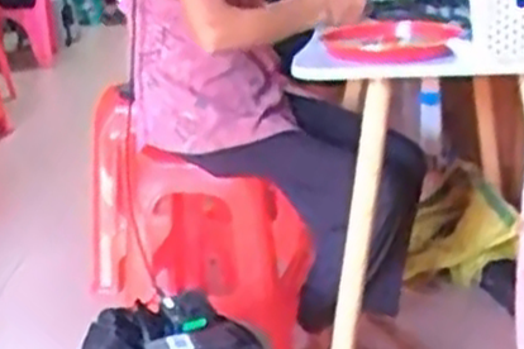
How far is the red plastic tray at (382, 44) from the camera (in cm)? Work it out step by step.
Edge pixels: (320, 37), (461, 33)
Real span ≈ 23.0 cm
Apparent span = √((461 − 320)² + (37 − 33)²) = 141 px
Focal length ≈ 890 px
Depth = focal length × real span / apparent span = 890 × 23.0 / 141 = 145.2 cm
